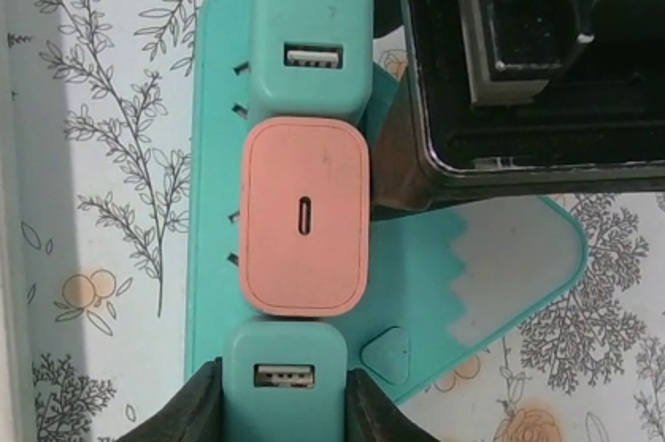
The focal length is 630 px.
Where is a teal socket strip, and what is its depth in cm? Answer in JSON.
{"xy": [457, 274], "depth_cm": 17.6}
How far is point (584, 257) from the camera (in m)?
0.182
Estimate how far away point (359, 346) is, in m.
0.172
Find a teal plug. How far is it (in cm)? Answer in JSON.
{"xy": [284, 366], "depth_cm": 12.8}
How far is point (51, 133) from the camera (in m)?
0.191
